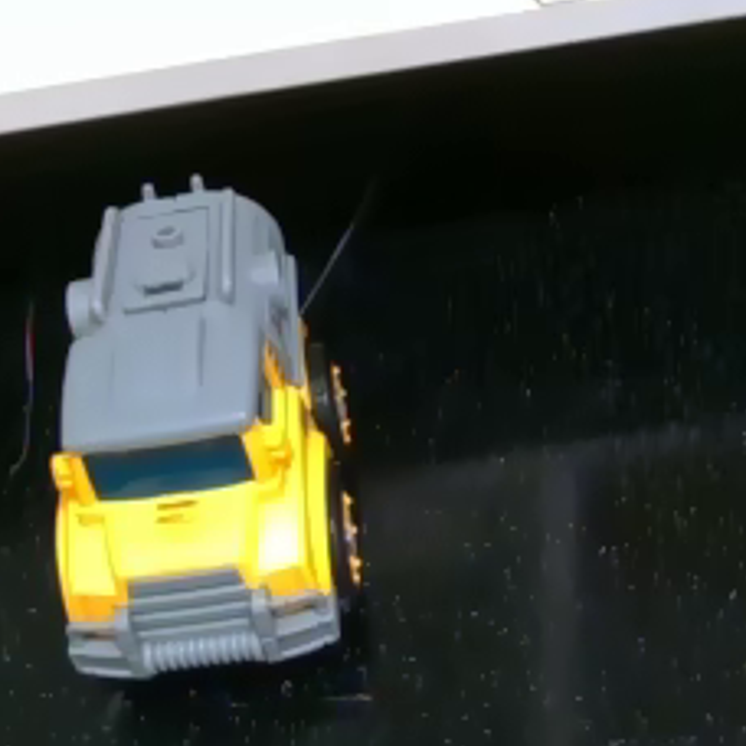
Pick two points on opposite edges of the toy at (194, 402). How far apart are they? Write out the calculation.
Physical size ≈ 10.9 cm
Opposite edges: (176, 196), (218, 662)
Size in pixels = √((218 − 176)² + (662 − 196)²) = 468 px
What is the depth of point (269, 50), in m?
0.270
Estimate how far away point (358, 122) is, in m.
0.417
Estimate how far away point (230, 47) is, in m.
0.272
